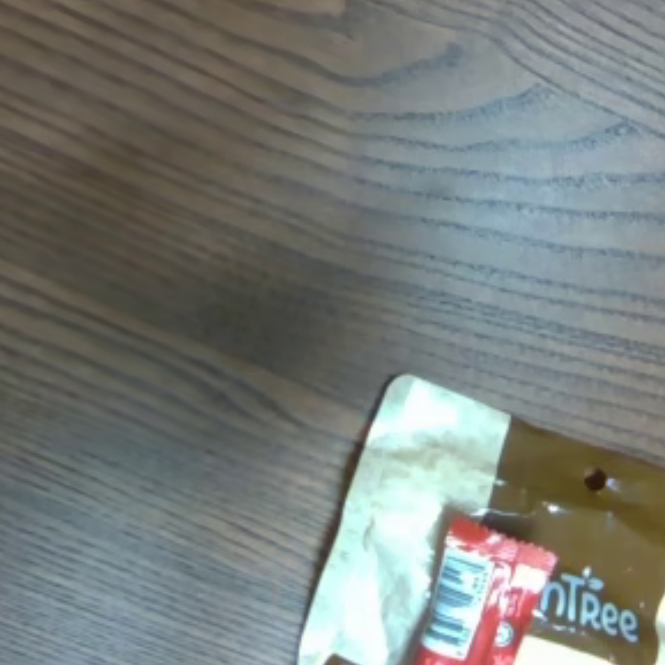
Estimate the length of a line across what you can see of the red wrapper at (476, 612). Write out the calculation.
Physical span ≈ 3.0 cm
Edge pixels: (433, 600), (526, 626)
Span in the image = √((526 - 433)² + (626 - 600)²) = 97 px
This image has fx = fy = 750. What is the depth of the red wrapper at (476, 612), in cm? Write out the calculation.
Distance = focal length · physical span / span in the image = 750 · 3.0 / 97 = 23.2 cm
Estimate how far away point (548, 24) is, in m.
0.239
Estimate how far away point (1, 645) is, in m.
0.262
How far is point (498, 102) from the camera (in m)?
0.242
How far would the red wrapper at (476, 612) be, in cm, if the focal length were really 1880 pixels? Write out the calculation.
Distance = focal length · physical span / span in the image = 1880 · 3.0 / 97 = 58.1 cm
